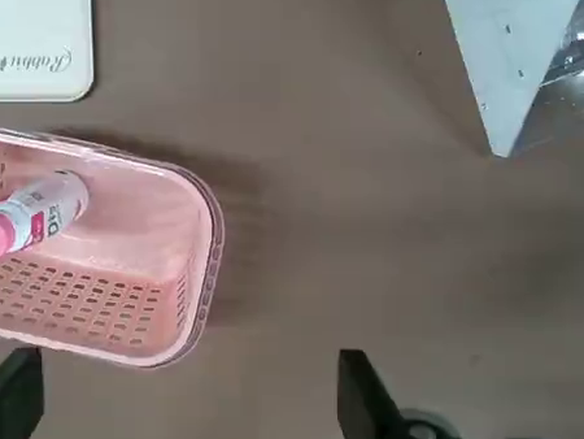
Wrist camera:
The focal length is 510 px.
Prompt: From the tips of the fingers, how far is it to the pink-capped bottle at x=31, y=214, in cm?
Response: approx 34.9 cm

